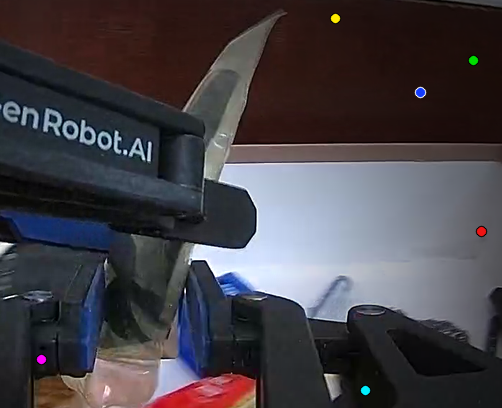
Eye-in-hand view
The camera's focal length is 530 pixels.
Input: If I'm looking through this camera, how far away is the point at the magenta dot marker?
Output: 8.6 centimetres
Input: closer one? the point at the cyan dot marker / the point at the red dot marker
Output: the point at the cyan dot marker
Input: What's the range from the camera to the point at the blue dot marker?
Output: 44.1 centimetres
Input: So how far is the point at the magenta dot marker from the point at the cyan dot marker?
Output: 5.5 centimetres
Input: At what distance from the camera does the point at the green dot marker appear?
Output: 42.8 centimetres
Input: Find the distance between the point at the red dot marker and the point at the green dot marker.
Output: 15.2 centimetres
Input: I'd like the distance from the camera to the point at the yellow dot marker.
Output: 41.3 centimetres
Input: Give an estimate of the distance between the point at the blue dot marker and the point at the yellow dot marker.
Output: 9.8 centimetres
